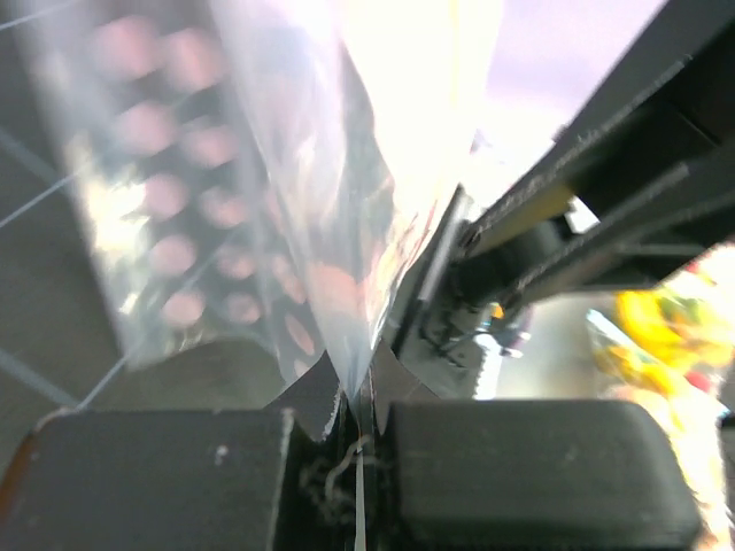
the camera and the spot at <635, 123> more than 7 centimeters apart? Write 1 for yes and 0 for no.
1

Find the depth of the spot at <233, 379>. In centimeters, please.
approx. 33.3 centimeters

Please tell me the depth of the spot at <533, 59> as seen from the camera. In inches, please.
approx. 23.9 inches

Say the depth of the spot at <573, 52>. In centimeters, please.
approx. 58.5 centimeters

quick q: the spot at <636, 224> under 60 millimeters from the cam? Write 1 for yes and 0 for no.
0

